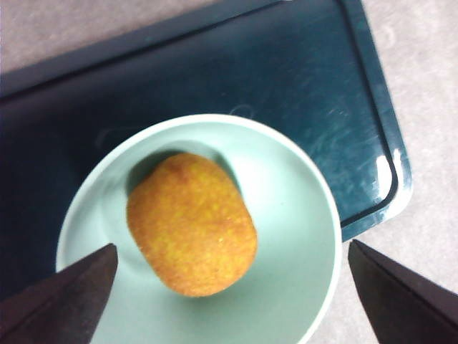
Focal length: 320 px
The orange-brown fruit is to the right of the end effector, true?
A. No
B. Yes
A
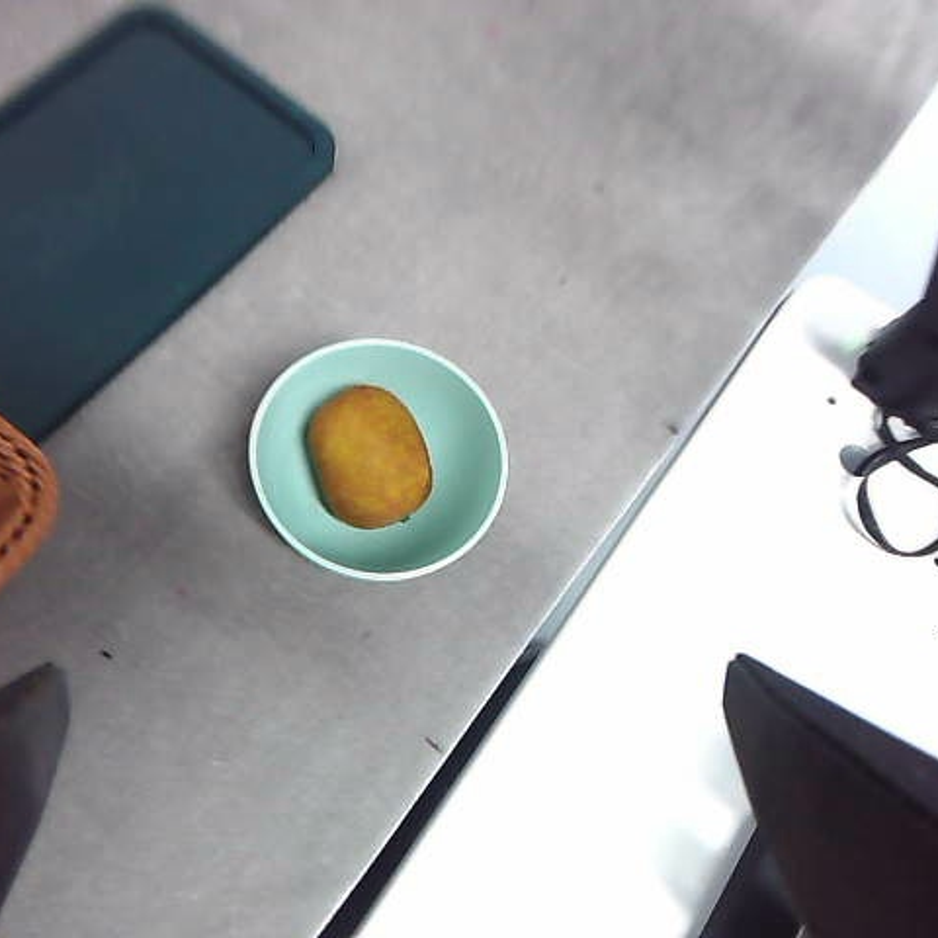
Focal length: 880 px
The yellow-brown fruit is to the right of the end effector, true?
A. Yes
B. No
B
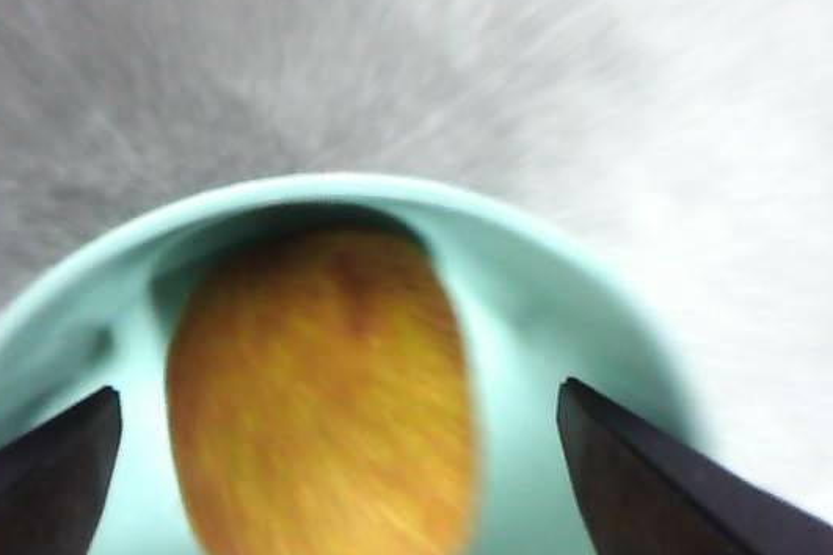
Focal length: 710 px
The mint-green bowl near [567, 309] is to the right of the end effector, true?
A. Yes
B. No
A
